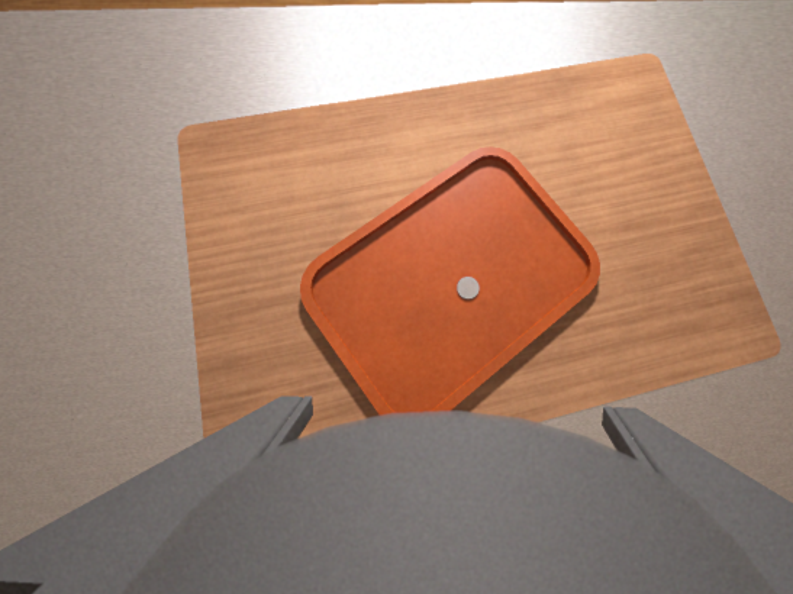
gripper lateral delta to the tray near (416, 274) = 3.4 centimeters left
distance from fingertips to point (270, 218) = 27.6 centimeters
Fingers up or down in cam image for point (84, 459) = Down
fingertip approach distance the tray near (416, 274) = 21.8 centimeters
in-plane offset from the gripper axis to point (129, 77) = 29.3 centimeters left; 15.1 centimeters up
